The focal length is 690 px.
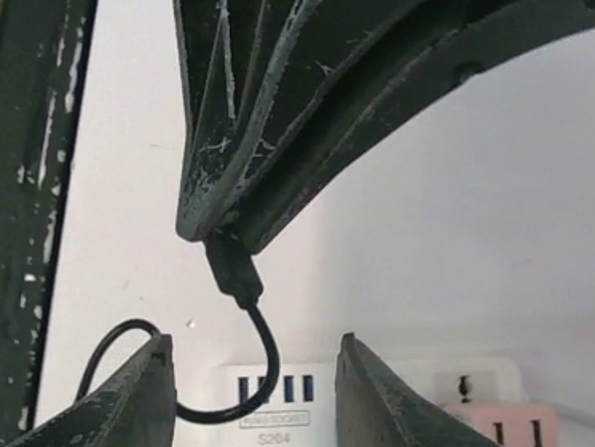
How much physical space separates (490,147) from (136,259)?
21.4 cm

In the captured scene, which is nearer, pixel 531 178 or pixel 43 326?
pixel 43 326

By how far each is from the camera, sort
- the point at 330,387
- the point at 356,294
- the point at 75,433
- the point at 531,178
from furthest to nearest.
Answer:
the point at 531,178
the point at 356,294
the point at 330,387
the point at 75,433

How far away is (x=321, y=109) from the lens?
0.520 feet

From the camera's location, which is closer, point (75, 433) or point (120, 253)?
point (75, 433)

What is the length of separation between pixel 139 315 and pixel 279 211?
190 millimetres

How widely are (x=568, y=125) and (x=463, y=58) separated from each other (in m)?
0.31

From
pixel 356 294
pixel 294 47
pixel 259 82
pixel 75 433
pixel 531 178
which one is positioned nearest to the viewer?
pixel 75 433

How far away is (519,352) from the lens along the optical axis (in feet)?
1.27

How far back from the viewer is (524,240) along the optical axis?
40.4 centimetres

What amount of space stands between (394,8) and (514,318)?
299mm

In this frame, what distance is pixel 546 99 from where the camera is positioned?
16.88 inches

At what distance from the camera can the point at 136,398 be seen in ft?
0.34

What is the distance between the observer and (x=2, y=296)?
329 millimetres

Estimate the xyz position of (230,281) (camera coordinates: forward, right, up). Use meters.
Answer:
(0.177, -0.017, -0.015)

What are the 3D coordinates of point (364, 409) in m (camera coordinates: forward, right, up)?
(0.107, 0.010, -0.029)

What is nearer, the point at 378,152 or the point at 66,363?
the point at 66,363

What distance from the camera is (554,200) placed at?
16.32 inches

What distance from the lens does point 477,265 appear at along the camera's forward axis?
394mm

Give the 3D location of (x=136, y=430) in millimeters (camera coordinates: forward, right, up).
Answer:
(95, -23, -29)

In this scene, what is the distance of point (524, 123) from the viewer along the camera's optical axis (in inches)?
16.59

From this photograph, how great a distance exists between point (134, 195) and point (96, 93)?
0.192 ft

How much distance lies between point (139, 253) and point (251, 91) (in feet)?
0.69
